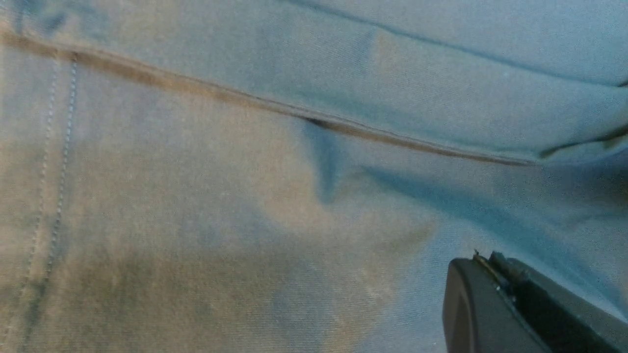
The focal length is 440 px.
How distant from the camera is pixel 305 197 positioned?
0.198 meters

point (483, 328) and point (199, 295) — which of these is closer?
point (483, 328)

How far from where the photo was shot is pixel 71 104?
0.537 feet

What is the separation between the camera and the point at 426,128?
0.703 feet

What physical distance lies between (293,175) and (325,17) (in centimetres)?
7.0

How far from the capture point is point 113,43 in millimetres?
166

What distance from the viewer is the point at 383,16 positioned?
201 mm

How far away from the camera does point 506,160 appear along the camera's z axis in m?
0.231

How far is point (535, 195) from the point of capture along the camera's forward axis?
0.795ft

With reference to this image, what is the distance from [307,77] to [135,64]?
0.225ft

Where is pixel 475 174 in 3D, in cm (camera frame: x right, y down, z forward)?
(8.2, -0.4, 22.7)

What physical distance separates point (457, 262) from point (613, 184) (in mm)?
203

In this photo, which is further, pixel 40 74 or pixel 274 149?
pixel 274 149

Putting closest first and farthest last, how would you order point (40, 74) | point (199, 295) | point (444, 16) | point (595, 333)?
point (595, 333) → point (40, 74) → point (199, 295) → point (444, 16)

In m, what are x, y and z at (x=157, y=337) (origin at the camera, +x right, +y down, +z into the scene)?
(-0.065, 0.064, 0.183)

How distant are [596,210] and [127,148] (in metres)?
0.253

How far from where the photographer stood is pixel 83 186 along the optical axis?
0.551ft

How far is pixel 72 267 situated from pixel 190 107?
0.249 feet

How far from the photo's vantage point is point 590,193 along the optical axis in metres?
0.255

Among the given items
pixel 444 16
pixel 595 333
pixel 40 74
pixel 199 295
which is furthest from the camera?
pixel 444 16

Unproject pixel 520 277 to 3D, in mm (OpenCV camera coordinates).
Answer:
(48, 22, 103)

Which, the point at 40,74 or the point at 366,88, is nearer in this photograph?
the point at 40,74

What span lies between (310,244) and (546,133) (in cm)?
14.3
